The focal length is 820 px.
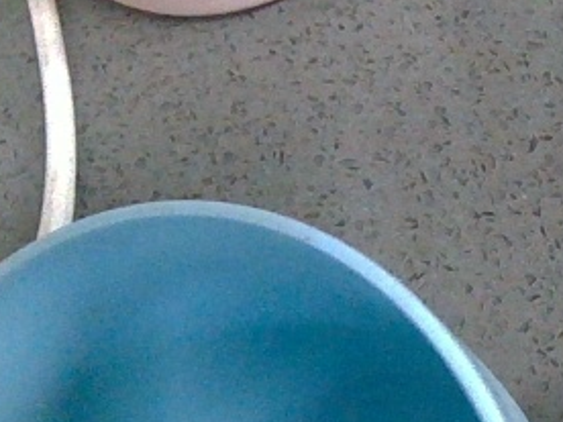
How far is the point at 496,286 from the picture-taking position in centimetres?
17.3

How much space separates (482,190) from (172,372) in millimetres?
89

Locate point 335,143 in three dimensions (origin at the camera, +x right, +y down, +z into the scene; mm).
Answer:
(13, -16, 199)

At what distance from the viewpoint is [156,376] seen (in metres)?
0.127

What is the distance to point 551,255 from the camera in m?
0.173

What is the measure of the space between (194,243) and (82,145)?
4.96 inches

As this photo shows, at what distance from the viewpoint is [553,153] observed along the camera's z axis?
0.183m

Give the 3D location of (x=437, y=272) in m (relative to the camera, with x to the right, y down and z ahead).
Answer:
(0.035, 0.013, 0.178)

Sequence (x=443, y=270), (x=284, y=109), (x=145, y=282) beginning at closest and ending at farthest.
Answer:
(x=145, y=282) → (x=443, y=270) → (x=284, y=109)

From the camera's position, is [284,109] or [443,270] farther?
[284,109]

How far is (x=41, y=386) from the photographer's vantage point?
4.53 inches

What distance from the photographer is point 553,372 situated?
16.1 cm

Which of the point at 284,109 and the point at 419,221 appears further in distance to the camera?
the point at 284,109

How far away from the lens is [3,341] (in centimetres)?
10.8

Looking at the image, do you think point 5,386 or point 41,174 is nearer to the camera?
point 5,386

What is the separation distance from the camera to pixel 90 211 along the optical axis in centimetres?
20.9

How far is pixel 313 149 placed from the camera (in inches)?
7.88

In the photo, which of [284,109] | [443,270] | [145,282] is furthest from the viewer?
[284,109]

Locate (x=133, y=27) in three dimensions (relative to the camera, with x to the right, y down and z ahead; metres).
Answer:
(-0.038, -0.048, 0.232)

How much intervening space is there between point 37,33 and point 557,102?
0.136m

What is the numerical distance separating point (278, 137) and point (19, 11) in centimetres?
8.8

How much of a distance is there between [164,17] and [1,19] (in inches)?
1.85

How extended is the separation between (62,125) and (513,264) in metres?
0.117
